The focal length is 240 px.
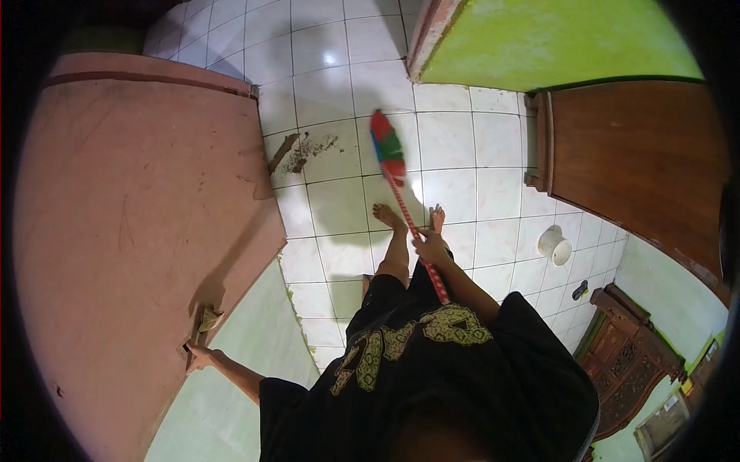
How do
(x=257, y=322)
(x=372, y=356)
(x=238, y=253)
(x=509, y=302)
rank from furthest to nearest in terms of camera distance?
(x=257, y=322) → (x=238, y=253) → (x=509, y=302) → (x=372, y=356)

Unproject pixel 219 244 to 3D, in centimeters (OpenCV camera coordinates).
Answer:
(-52.2, 4.1, 66.4)

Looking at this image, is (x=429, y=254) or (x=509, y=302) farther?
(x=429, y=254)

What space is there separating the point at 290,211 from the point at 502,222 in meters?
1.206

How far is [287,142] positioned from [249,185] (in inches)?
13.03

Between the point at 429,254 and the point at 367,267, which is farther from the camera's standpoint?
the point at 367,267

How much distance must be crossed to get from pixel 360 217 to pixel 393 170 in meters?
0.299

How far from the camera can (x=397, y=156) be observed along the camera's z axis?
3.653ft

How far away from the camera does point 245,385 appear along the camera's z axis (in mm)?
368

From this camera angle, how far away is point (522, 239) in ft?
4.144

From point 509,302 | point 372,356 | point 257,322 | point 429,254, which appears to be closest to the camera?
point 372,356

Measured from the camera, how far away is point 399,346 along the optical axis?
0.291 metres

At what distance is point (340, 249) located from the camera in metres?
1.303

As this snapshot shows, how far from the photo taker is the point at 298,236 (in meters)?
1.286

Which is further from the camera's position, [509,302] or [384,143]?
[384,143]

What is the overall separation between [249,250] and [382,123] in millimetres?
826

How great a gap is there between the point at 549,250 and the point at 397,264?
3.389 ft

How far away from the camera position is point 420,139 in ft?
3.550

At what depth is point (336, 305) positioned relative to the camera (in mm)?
1463

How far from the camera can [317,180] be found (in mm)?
1171

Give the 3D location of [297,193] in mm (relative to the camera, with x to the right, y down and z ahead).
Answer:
(-423, -206, 1203)

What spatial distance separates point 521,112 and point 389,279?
1.138 metres

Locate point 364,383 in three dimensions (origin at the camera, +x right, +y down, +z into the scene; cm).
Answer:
(-1.4, 17.9, 23.8)
